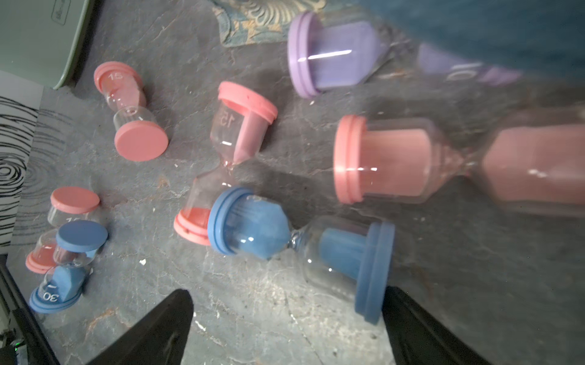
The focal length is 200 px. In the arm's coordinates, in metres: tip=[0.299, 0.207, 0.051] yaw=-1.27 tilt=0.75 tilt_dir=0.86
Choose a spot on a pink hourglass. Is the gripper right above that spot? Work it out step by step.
Pink hourglass: at (231, 151)
Spot straight below the gripper: (306, 283)
Error right in the image ≈ -0.050 m
Error up in the image ≈ 0.076 m
Image right, in the arm's axes = (cos(yaw), sin(yaw)) = (cos(-1.27), sin(-1.27)) = (0.296, -0.955)
Image up, in the arm's axes = (-sin(yaw), cos(yaw)) = (0.955, 0.296)
Move = error right × image right + error up × image up = -0.050 × (0.296, -0.955) + 0.076 × (0.955, 0.296) = (0.058, 0.070) m
New position = tip + move = (0.299, 0.207) + (0.058, 0.070) = (0.357, 0.277) m
Length of the move = √(0.058² + 0.070²) = 0.091 m
Lined up (within 0.02 m)? 0.091 ≥ 0.02, so no
